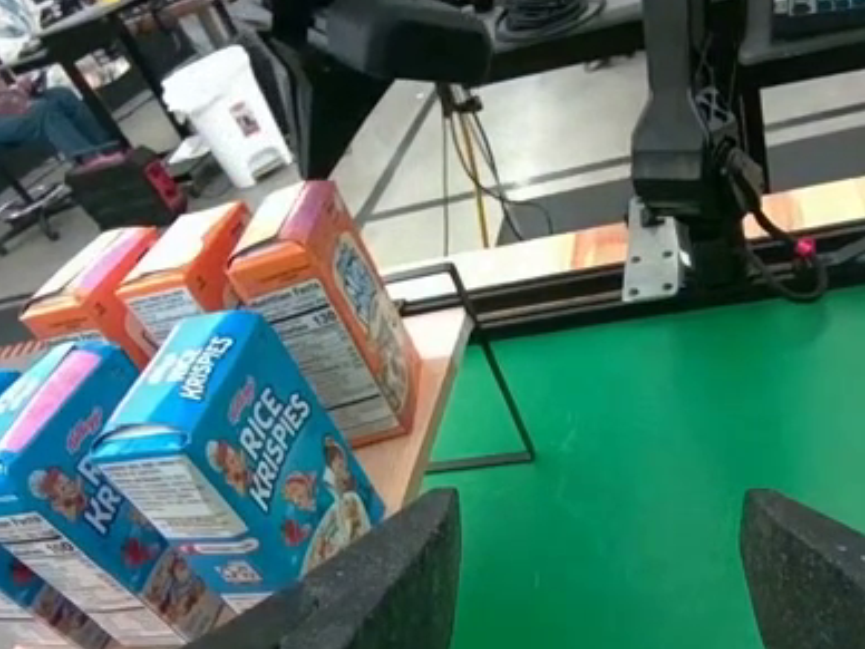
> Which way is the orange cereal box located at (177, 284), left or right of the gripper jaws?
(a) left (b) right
(a)
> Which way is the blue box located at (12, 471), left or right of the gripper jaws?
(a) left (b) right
(a)
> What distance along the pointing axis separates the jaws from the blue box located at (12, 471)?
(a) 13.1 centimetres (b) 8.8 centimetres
(a)
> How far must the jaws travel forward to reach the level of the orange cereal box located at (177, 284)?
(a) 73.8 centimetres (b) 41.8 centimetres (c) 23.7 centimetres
(c)
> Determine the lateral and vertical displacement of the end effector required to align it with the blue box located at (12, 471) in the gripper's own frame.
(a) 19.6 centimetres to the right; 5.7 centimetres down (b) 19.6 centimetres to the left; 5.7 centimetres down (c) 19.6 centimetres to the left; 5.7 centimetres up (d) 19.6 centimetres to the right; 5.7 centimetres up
(b)
